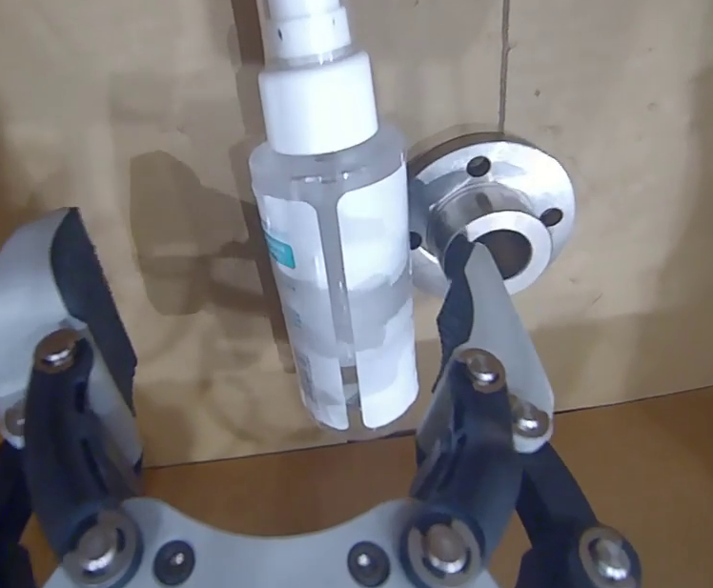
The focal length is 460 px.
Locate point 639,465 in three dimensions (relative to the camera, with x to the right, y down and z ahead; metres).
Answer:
(0.109, 0.066, 0.200)

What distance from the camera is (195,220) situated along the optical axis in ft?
0.457

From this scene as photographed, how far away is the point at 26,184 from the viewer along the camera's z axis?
0.122 m

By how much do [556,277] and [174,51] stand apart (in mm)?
147

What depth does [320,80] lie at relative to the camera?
0.300ft

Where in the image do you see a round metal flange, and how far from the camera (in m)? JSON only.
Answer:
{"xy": [500, 202], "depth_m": 0.139}

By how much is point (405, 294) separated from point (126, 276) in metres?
0.094

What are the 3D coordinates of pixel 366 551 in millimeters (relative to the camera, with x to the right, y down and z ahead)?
(1, 34, 64)

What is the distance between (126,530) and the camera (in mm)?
60

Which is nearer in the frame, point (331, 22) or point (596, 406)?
point (331, 22)

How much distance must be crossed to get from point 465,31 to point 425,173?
0.129 feet

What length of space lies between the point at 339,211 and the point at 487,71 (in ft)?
0.205

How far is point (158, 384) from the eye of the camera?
0.591ft

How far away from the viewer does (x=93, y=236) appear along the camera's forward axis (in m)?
0.136

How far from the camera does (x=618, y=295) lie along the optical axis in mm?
184

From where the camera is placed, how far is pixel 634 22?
0.126 meters

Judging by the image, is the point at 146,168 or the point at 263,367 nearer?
the point at 146,168

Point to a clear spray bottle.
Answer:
(328, 230)
